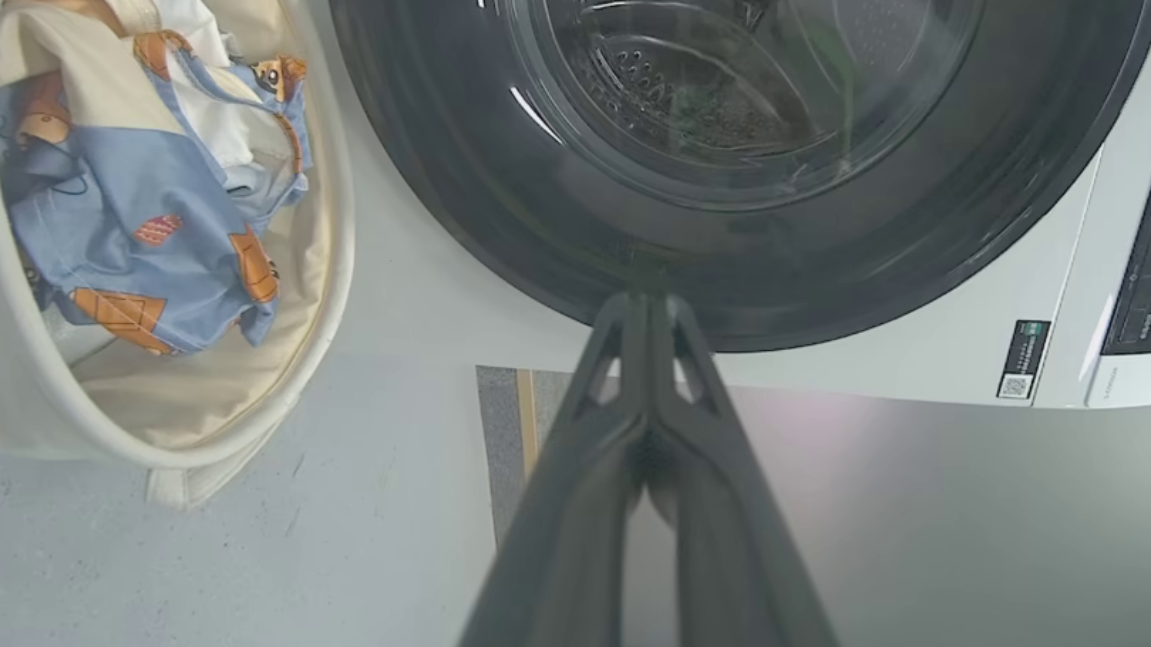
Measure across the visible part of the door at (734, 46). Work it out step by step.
Actual span ≈ 48.3 cm
Edges: (342, 46), (1148, 46)
Span in the image = 1148 - 342 = 806 px
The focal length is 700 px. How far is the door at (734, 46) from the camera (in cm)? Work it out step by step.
Depth = focal length · actual span / span in the image = 700 · 48.3 / 806 = 41.9 cm
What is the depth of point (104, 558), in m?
0.559
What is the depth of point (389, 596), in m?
1.084
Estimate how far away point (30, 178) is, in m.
0.296
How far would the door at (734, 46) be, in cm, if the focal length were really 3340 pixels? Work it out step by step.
Depth = focal length · actual span / span in the image = 3340 · 48.3 / 806 = 200.2 cm
